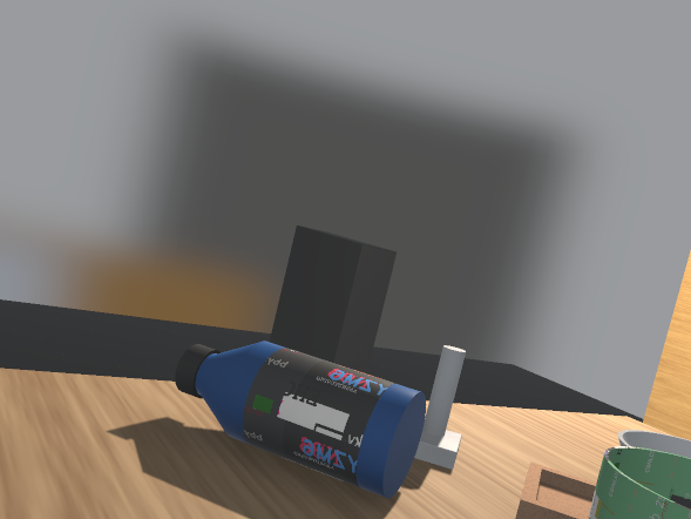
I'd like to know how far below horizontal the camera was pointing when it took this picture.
3°
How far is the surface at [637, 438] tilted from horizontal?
59°
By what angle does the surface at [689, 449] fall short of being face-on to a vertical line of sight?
57°
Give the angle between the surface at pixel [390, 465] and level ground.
89°
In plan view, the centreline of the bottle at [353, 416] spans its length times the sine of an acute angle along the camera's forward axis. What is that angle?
24°
